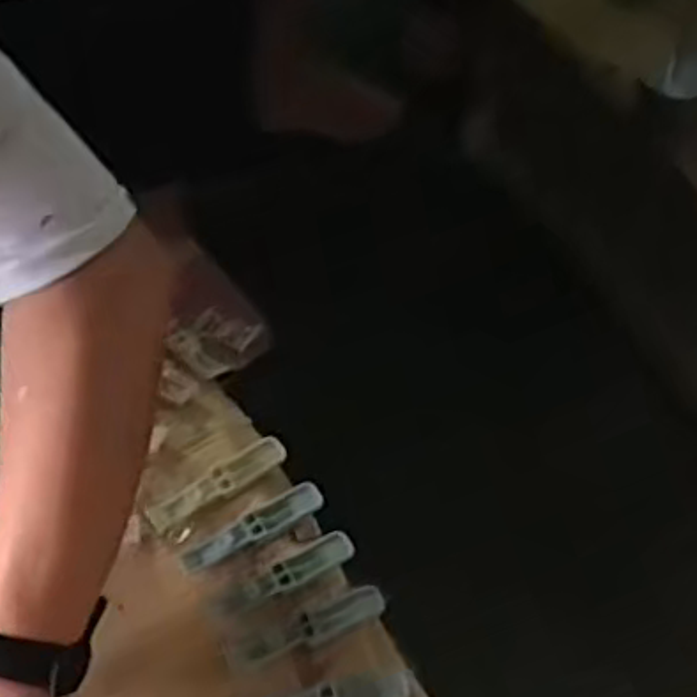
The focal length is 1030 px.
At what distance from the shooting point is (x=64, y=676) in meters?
0.511

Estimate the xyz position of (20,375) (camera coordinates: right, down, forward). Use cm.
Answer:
(-16.2, 1.5, 51.7)

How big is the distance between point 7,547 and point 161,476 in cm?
20.0

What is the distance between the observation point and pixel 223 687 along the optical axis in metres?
0.594

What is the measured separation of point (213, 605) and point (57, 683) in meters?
0.134

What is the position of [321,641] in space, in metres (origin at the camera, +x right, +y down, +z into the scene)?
(-0.017, 0.179, 0.610)

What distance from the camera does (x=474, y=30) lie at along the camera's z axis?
1.470 m

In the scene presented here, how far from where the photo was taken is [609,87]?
1141mm

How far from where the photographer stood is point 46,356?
20.26 inches

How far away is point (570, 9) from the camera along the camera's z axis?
4.021ft

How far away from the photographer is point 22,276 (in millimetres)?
513

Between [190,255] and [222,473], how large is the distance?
22.43 inches

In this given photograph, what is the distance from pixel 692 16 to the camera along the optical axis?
1.000 meters

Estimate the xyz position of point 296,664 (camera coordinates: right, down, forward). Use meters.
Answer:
(-0.032, 0.192, 0.606)

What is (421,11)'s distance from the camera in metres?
1.529

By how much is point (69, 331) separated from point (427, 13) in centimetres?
113.2
